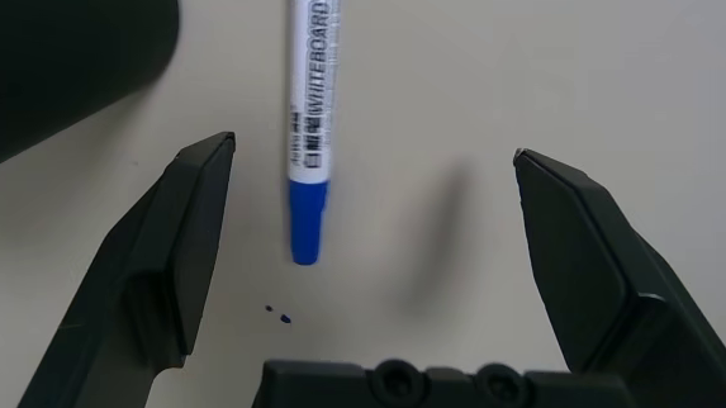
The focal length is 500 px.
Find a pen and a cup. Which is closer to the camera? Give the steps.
Pen: at (313, 86), depth ≈ 15.1 cm
Cup: at (28, 17), depth ≈ 9.5 cm
Depths: 9.5 < 15.1
Closer to the camera: cup
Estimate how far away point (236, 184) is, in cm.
18.0
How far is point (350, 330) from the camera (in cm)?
18.9
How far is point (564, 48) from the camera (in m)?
0.142
